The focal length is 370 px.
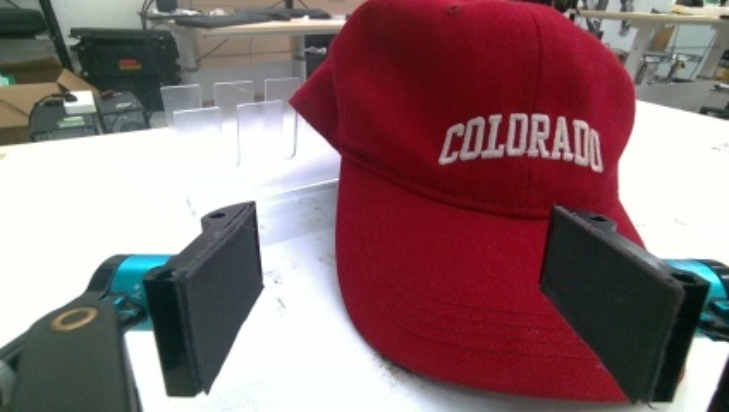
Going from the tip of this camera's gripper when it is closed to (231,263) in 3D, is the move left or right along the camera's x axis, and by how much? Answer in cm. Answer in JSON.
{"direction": "left", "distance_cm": 4.0}

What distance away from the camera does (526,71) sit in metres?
0.17

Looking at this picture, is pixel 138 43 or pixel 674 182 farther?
pixel 138 43

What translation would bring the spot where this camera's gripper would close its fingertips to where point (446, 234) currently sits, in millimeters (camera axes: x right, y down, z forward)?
(26, 6, 53)

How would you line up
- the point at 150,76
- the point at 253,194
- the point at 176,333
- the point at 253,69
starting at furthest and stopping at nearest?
the point at 150,76 > the point at 253,69 > the point at 253,194 > the point at 176,333

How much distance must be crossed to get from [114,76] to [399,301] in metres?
2.71

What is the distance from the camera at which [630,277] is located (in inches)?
2.81

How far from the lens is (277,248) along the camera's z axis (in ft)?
0.70

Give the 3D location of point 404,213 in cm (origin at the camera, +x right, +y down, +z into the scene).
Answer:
(2.0, 0.4, 17.7)

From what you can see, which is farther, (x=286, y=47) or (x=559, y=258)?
(x=286, y=47)

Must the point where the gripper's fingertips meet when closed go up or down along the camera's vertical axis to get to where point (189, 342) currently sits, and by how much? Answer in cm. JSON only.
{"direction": "down", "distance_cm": 1.9}

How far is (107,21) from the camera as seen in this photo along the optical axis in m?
2.36

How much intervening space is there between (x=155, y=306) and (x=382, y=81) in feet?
0.51

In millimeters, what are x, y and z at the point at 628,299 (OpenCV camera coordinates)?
(52, 18, 72)

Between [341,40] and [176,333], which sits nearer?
[176,333]

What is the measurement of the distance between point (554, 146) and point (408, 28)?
0.09 metres

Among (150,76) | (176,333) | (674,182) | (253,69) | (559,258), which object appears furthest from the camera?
(150,76)

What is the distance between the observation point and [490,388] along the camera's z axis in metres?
0.13

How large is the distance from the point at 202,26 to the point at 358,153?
1.31m

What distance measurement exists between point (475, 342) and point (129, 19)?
302.1 centimetres

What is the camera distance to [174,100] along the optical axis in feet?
0.84

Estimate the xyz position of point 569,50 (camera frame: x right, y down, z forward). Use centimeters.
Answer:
(9.4, -7.0, 16.7)

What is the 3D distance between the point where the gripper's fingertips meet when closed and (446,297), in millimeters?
52

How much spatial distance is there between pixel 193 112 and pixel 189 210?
0.218 feet

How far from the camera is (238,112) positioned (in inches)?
9.02

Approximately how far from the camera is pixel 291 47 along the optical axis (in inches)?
76.84

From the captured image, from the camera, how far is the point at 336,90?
8.23 inches
